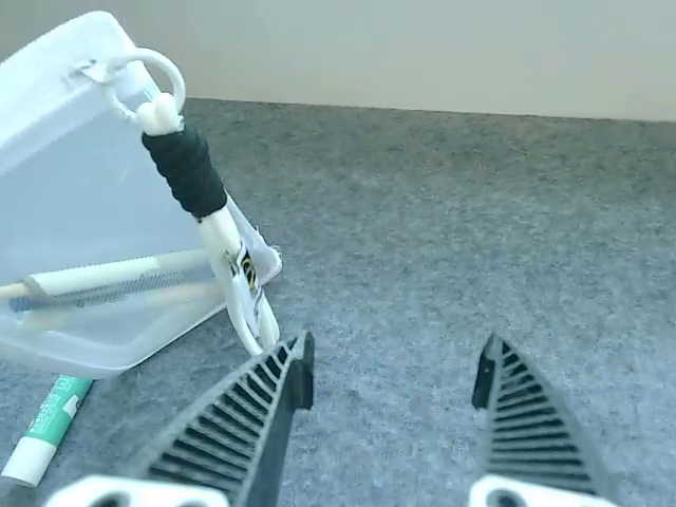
When the point at (381, 221) and the point at (405, 116) are compared by camera distance, the farther is the point at (405, 116).
From the camera's viewpoint, the farther of the point at (211, 378) and the point at (621, 213) is the point at (621, 213).
The camera is separated from the point at (195, 108) by 54 centimetres.
The depth at the point at (402, 47) is 45 centimetres.
